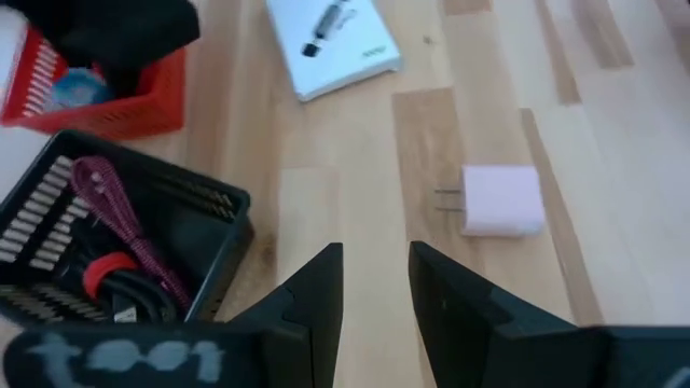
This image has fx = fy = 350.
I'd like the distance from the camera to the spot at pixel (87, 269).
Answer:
21.2 centimeters
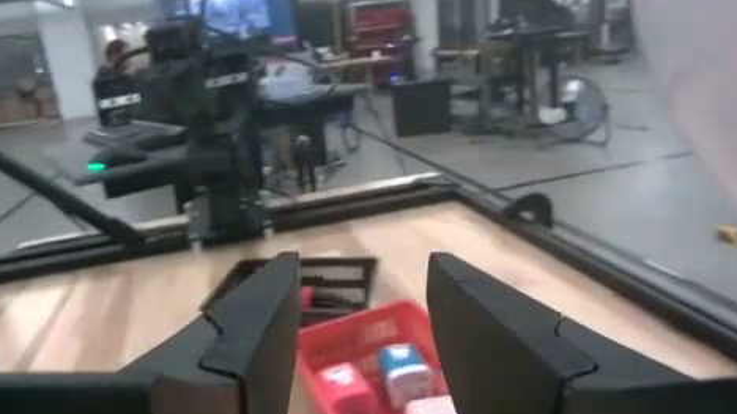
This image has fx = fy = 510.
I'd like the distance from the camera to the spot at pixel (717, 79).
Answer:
15.4 centimeters
